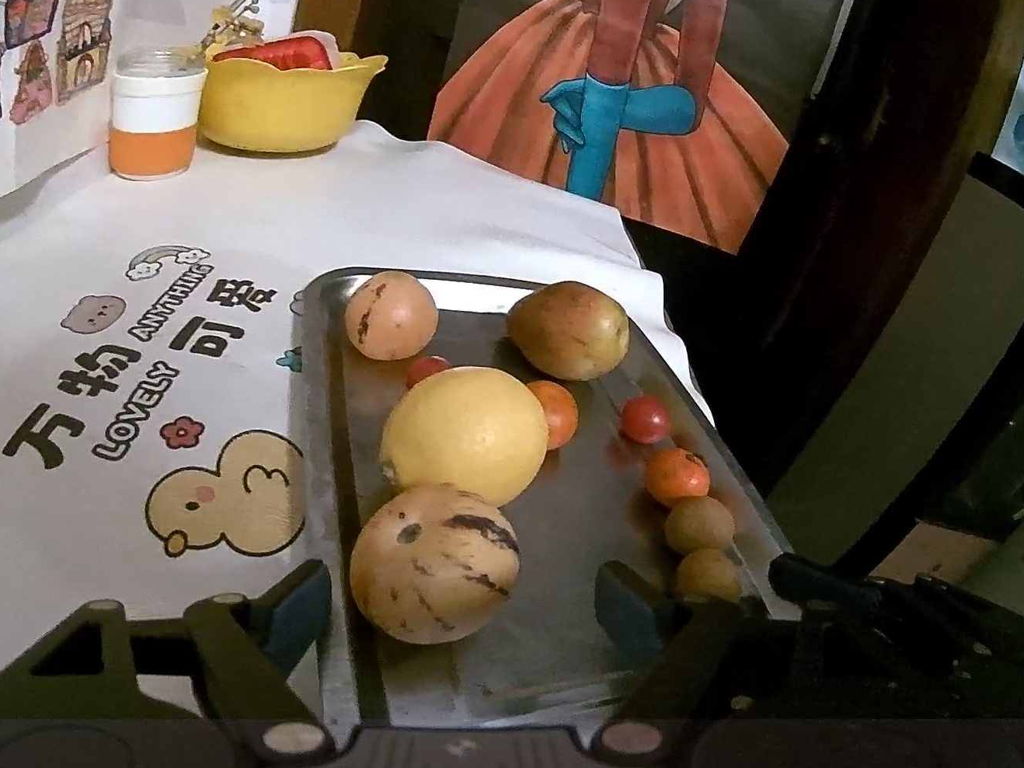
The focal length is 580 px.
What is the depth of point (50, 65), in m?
0.264
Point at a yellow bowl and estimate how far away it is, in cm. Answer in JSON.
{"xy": [256, 107], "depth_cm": 43.5}
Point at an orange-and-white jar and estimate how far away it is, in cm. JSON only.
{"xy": [157, 86], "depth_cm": 35.2}
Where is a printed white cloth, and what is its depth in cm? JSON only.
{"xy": [58, 378], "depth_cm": 22.3}
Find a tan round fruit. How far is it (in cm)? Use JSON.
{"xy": [433, 563], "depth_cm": 15.5}
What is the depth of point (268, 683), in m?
0.073
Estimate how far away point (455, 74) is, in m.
0.779
